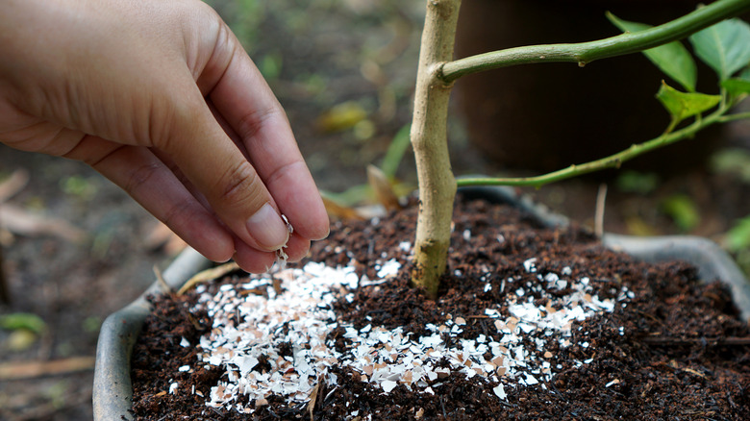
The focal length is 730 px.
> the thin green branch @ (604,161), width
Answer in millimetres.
Approx. 3 millimetres
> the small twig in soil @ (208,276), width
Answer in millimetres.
Approx. 5 millimetres
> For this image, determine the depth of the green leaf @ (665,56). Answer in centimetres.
Approx. 27.7 centimetres
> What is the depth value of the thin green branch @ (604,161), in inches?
Approx. 10.5 inches
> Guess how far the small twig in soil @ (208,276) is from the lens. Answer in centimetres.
Approx. 30.1 centimetres
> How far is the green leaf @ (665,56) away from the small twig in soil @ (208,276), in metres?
Approx. 0.199 metres
